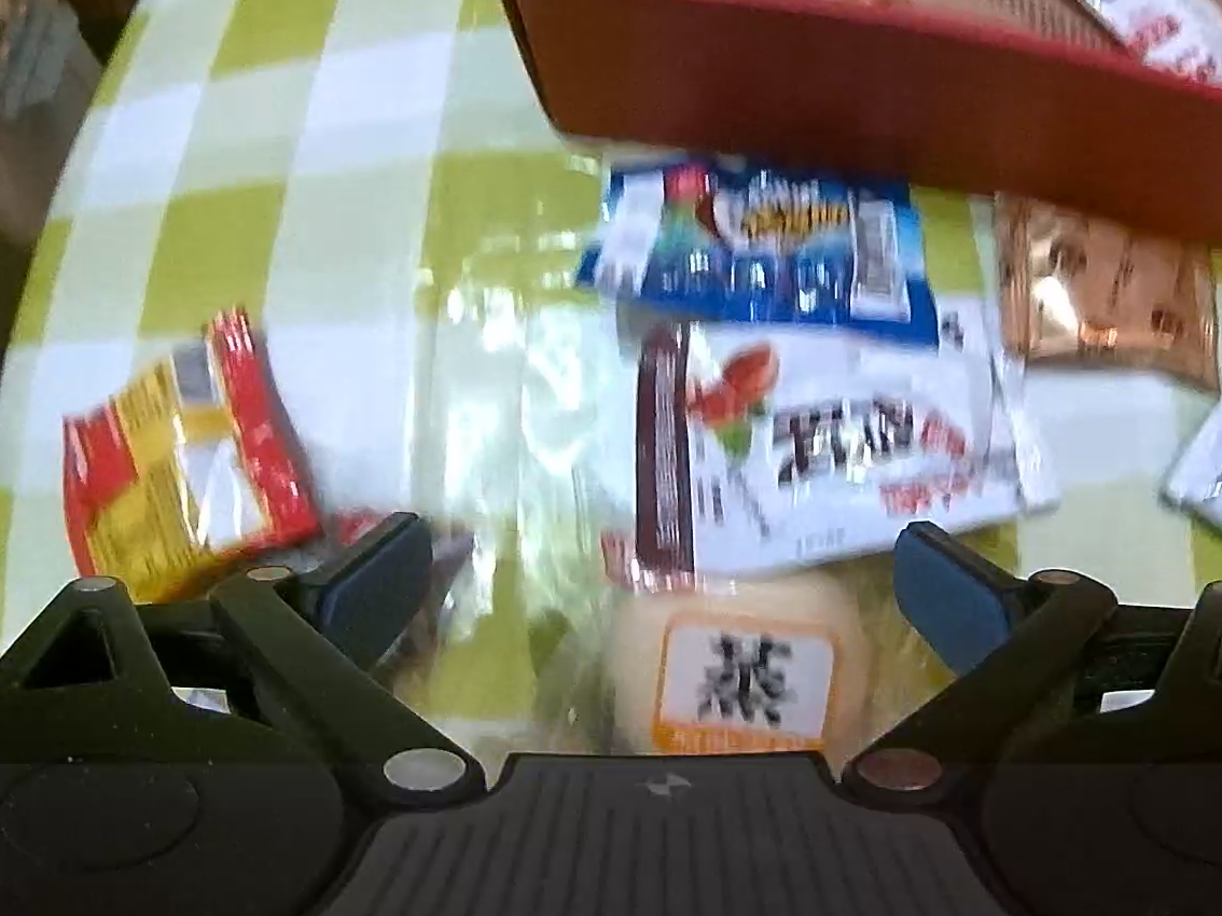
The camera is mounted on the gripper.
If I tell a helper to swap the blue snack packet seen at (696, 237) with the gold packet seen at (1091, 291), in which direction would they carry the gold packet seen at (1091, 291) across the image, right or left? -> Left
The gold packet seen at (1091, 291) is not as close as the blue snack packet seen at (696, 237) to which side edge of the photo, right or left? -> Left
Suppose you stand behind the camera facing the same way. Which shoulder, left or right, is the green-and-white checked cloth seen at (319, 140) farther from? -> Right
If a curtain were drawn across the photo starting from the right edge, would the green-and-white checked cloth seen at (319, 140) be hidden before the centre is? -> No
